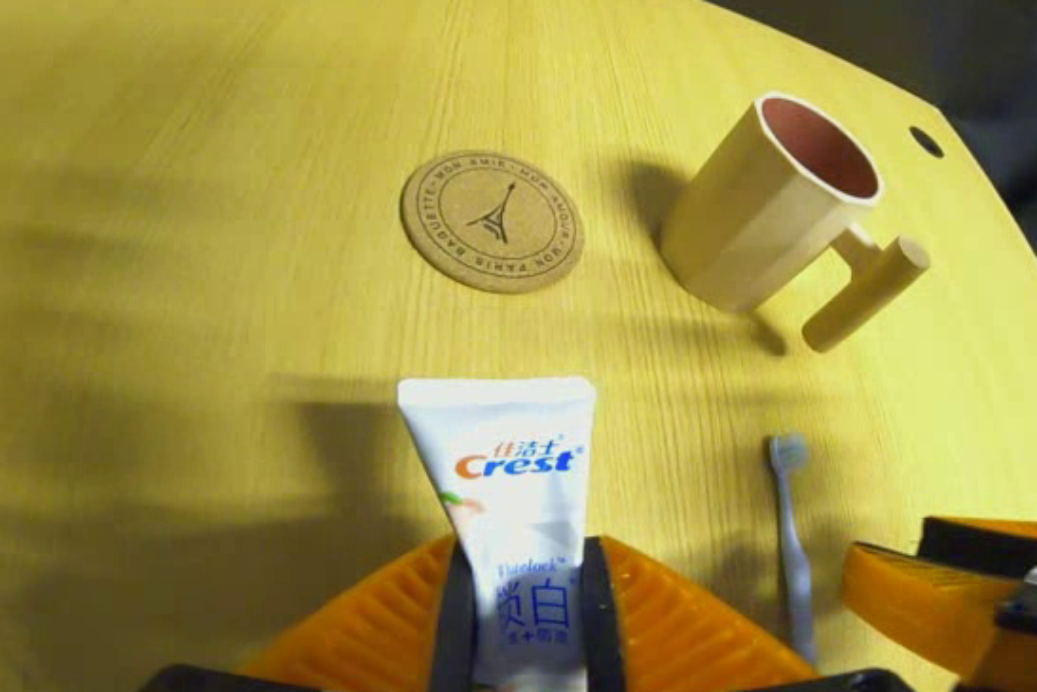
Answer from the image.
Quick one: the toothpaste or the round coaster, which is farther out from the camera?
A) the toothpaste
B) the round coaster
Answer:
B
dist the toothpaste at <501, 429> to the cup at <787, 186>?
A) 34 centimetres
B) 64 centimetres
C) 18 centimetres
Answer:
C
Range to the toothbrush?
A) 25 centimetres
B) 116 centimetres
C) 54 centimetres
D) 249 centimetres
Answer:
A
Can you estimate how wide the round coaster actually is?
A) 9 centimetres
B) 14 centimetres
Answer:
A
